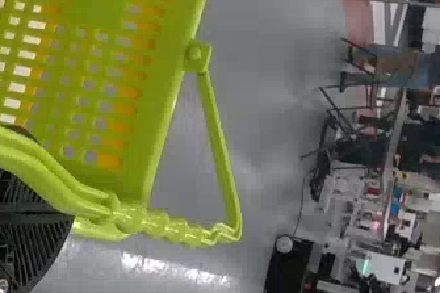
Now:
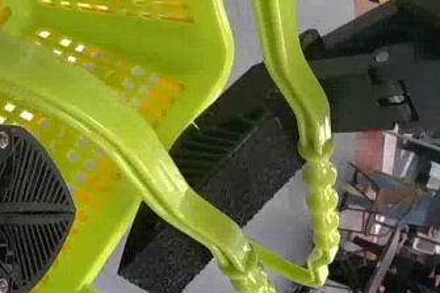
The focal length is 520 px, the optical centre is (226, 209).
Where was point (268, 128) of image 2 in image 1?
out of view
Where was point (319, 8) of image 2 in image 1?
out of view
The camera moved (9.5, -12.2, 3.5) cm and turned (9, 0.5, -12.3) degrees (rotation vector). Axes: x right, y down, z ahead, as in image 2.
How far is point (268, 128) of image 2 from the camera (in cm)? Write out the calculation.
Match in image 1: out of view, so can't triangulate
Estimated depth ~ 17.7 cm
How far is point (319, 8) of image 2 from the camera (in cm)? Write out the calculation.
Match in image 1: out of view, so can't triangulate
Estimated depth ~ 317.8 cm
